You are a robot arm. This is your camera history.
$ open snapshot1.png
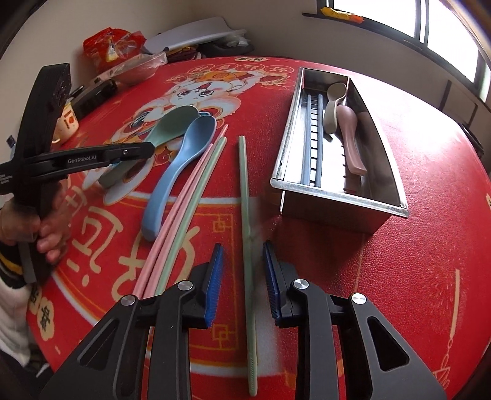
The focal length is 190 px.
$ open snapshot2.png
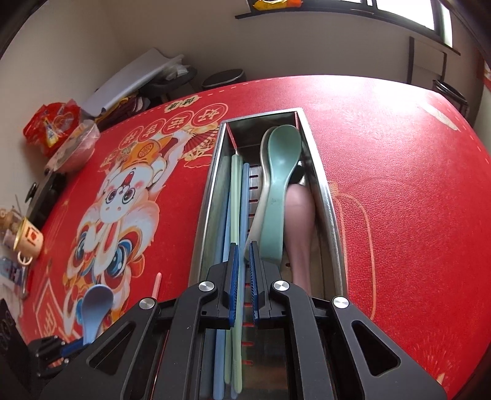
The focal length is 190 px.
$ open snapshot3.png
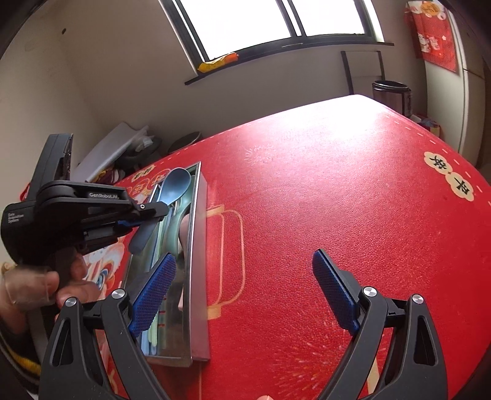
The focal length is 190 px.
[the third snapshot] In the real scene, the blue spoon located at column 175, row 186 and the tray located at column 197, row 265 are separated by five inches, point to point.
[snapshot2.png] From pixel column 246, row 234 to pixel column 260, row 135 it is five inches.
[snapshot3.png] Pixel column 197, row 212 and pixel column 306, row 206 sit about five inches from each other.
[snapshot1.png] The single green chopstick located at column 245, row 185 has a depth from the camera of six inches.
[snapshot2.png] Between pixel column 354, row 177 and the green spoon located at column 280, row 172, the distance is three inches.
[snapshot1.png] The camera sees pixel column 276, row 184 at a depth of four inches.
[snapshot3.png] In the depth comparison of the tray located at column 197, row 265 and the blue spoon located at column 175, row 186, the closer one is the tray.
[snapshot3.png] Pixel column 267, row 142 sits fourteen inches from the camera.
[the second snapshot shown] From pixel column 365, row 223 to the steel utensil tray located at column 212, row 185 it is five inches.
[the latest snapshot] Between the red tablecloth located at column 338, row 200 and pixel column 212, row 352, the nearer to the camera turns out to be pixel column 212, row 352.
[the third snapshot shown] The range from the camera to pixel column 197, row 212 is nine inches.
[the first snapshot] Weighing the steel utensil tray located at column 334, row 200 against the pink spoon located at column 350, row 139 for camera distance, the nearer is the steel utensil tray.
